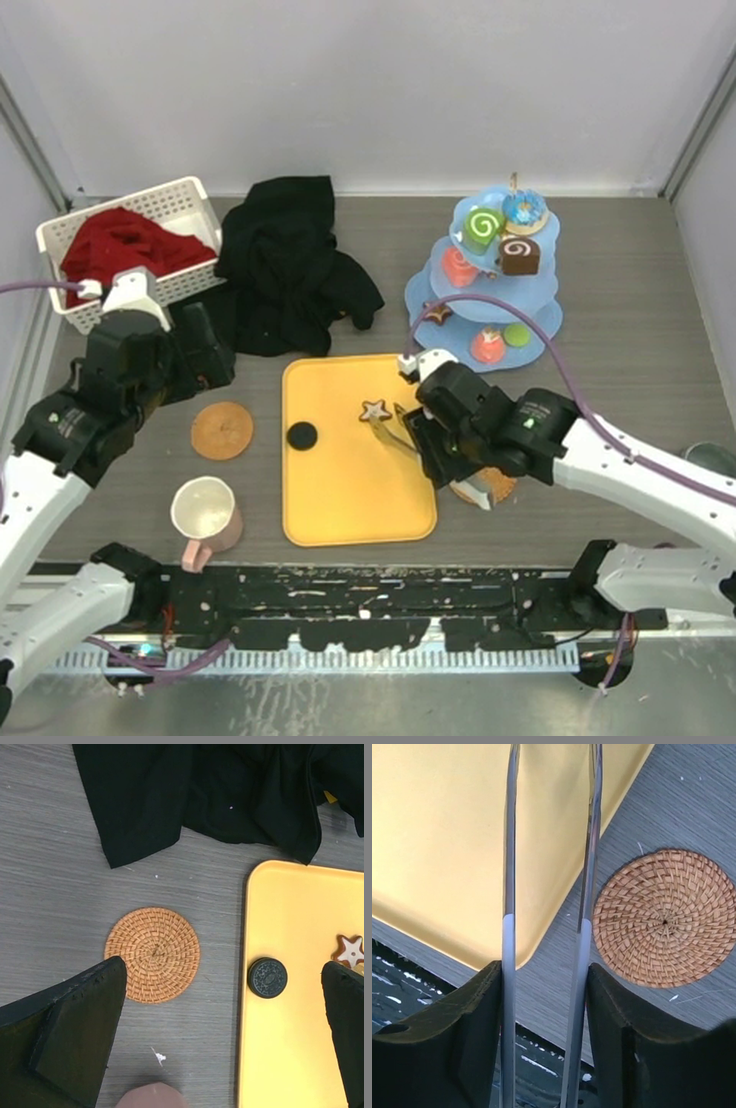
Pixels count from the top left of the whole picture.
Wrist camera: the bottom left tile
1. What is the fingertip distance to the star cookie at pixel (351, 950)?
(A) 15.7 cm
(B) 55.9 cm
(C) 105.4 cm
(D) 29.7 cm
D
2. What is the separation between the fingertips and the dark round cookie at pixel (268, 977)?
(A) 3.8 cm
(B) 12.3 cm
(C) 6.8 cm
(D) 22.2 cm
D
